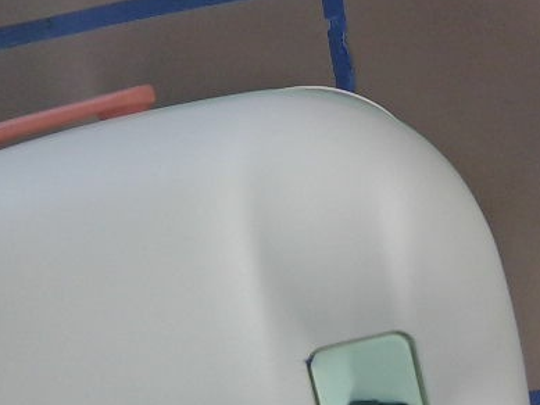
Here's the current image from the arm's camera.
> The pale greenish button at (363, 380) — depth? I need it in cm. Round it. Answer in a sentence.
The estimated depth of the pale greenish button at (363, 380) from the camera is 15 centimetres.
> What's the length of the vector from pixel (232, 296) to the pale greenish button at (363, 380)? I need it in cm. Round it. Answer in a sentence.
As the crow flies, pixel (232, 296) to the pale greenish button at (363, 380) is 4 centimetres.
> Find the distance between pixel (353, 351) and the camera. I need it in cm. Round it. Answer in a sentence.
Pixel (353, 351) appears at a camera distance of 15 centimetres.
> What depth does the camera see pixel (410, 395) at? I need it in cm. Round it. Answer in a sentence.
The range from the camera to pixel (410, 395) is 15 centimetres.
> In terms of distance from the camera, does pixel (168, 100) exceed pixel (232, 296)?
yes
> Let me check the distance from pixel (172, 347) to pixel (353, 351). I need it in cm. Round it. Answer in a sentence.
Pixel (172, 347) and pixel (353, 351) are 4 centimetres apart.
